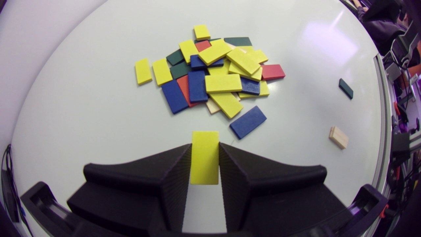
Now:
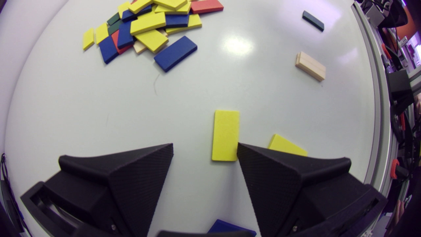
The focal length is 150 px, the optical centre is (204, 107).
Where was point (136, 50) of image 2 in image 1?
[211, 110]
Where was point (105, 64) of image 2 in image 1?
[172, 114]
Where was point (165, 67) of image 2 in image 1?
[240, 136]
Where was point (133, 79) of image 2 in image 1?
hidden
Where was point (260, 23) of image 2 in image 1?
[310, 95]
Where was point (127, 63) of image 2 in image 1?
[199, 120]
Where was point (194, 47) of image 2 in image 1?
[264, 119]
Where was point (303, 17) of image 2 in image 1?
[339, 85]
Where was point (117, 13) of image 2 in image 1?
[178, 51]
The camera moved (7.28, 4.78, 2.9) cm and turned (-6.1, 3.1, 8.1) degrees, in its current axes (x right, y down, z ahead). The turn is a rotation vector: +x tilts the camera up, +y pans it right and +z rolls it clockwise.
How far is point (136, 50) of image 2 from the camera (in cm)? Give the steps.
Match in image 1: (211, 110)
Lens distortion: too large to triangulate
Depth by eye ≈ 14.6 cm
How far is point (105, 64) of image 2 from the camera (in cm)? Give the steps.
Match in image 1: (172, 114)
Lens distortion: too large to triangulate
Depth by eye ≈ 14.9 cm
